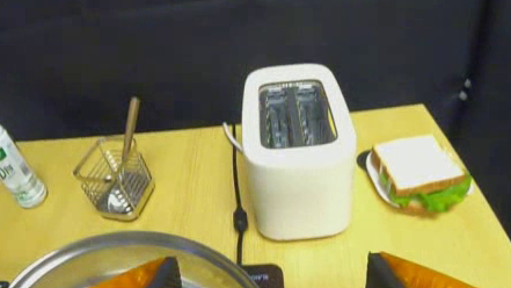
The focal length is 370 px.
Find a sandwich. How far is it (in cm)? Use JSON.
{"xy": [417, 173], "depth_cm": 47.1}
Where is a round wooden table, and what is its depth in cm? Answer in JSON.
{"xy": [442, 230], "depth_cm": 43.2}
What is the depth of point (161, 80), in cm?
80.8
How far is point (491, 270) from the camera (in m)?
0.36
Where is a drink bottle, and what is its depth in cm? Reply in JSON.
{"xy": [9, 159], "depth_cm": 50.2}
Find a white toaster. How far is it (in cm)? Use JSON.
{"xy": [294, 151], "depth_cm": 39.0}
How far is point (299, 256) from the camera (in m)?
0.44
